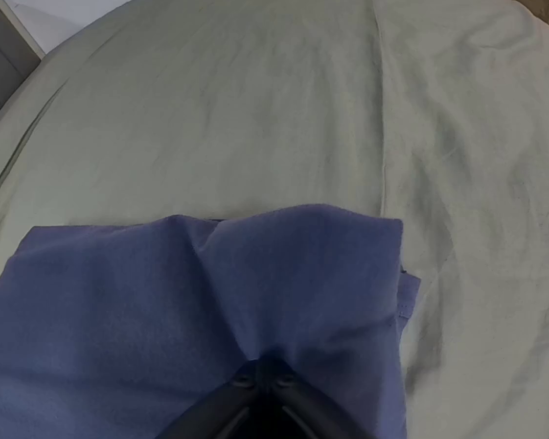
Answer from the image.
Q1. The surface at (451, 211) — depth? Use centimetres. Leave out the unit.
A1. 12.8

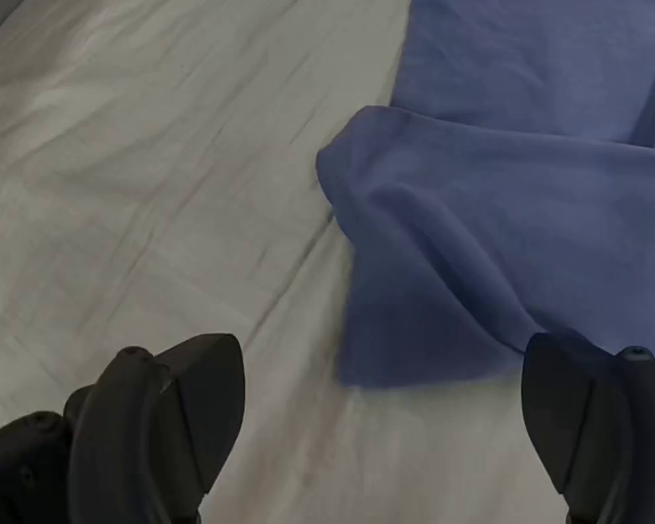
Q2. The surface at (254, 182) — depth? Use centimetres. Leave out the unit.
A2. 18.4

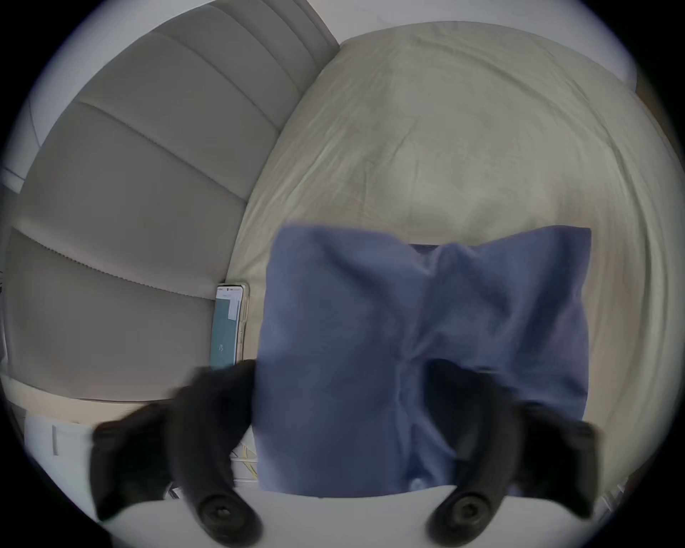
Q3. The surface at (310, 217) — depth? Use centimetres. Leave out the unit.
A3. 21.4

